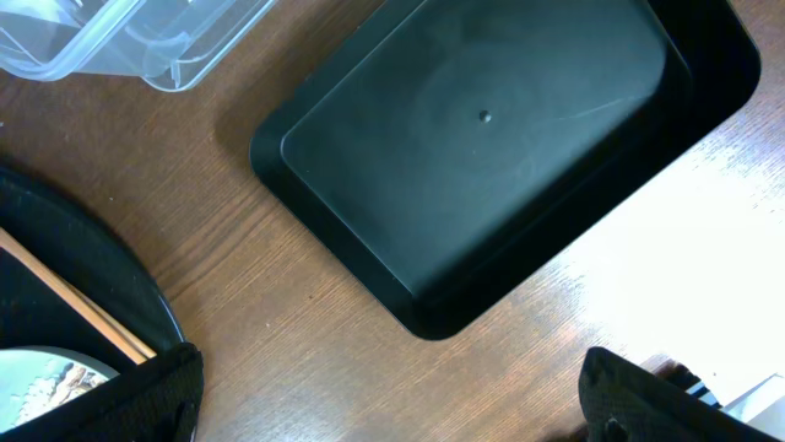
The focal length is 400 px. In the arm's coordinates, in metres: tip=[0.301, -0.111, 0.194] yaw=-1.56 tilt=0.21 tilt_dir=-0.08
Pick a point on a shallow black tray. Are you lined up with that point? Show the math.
Shallow black tray: pixel (494, 112)
Going straight down, the gripper lands at: (385, 208)
Error right in the image ≈ 0.075 m
Error up in the image ≈ 0.067 m
Image right, in the arm's axes = (cos(yaw), sin(yaw)) = (cos(-1.56), sin(-1.56)) = (0.011, -1.000)
Image up, in the arm's axes = (-sin(yaw), cos(yaw)) = (1.000, 0.011)
Move = error right × image right + error up × image up = 0.075 × (0.011, -1.000) + 0.067 × (1.000, 0.011) = (0.068, -0.074) m
Goal = tip + move = (0.301, -0.111) + (0.068, -0.074) = (0.369, -0.185) m
Length of the move = √(0.068² + (-0.074)²) = 0.100 m
Lined up (within 0.02 m)? 0.100 ≥ 0.02, so no
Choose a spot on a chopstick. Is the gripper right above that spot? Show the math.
Chopstick: pixel (96, 317)
Going straight down, the gripper lands at: (385, 208)
Error right in the image ≈ -0.215 m
Error up in the image ≈ -0.081 m
Image right, in the arm's axes = (cos(yaw), sin(yaw)) = (cos(-1.56), sin(-1.56)) = (0.011, -1.000)
Image up, in the arm's axes = (-sin(yaw), cos(yaw)) = (1.000, 0.011)
Move = error right × image right + error up × image up = -0.215 × (0.011, -1.000) + (-0.081) × (1.000, 0.011) = (-0.083, 0.214) m
Goal = tip + move = (0.301, -0.111) + (-0.083, 0.214) = (0.218, 0.103) m
Length of the move = √((-0.083)² + 0.214²) = 0.230 m
Lined up (within 0.02 m)? 0.230 ≥ 0.02, so no
